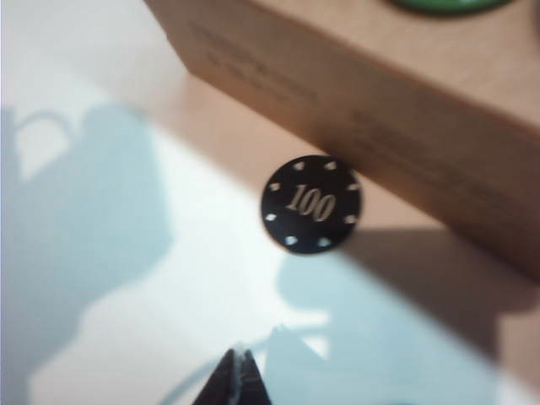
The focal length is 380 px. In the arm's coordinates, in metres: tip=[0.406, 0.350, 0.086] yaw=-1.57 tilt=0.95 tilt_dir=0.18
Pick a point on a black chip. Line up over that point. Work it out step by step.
Black chip: pixel (312, 200)
Going straight down, the gripper lands at: (277, 352)
Gap right in the picture ~ 0.014 m
Gap up in the picture ~ 0.053 m
Picture right, in the arm's axes = (cos(yaw), sin(yaw)) = (cos(-1.57), sin(-1.57)) = (0.001, -1.000)
Picture up, in the arm's axes = (-sin(yaw), cos(yaw)) = (1.000, 0.001)
Move = gap right * picture right + gap up * picture up = 0.014 * (0.001, -1.000) + 0.053 * (1.000, 0.001) = (0.053, -0.014) m
Goal = tip + move = (0.406, 0.350) + (0.053, -0.014) = (0.459, 0.336) m
Length of the move = sqrt(0.053**2 + (-0.014)**2) = 0.055 m
Lined up already (within 0.02 m)? 0.055 >= 0.02, so no
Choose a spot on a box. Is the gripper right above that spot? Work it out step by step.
Box: pixel (424, 100)
Going straight down, the gripper lands at: (277, 352)
Gap right in the picture ~ 0.047 m
Gap up in the picture ~ 0.050 m
Picture right, in the arm's axes = (cos(yaw), sin(yaw)) = (cos(-1.57), sin(-1.57)) = (0.001, -1.000)
Picture up, in the arm's axes = (-sin(yaw), cos(yaw)) = (1.000, 0.001)
Move = gap right * picture right + gap up * picture up = 0.047 * (0.001, -1.000) + 0.050 * (1.000, 0.001) = (0.050, -0.047) m
Goal = tip + move = (0.406, 0.350) + (0.050, -0.047) = (0.456, 0.303) m
Length of the move = sqrt(0.050**2 + (-0.047)**2) = 0.069 m
Lined up (within 0.02 m)? 0.069 >= 0.02, so no
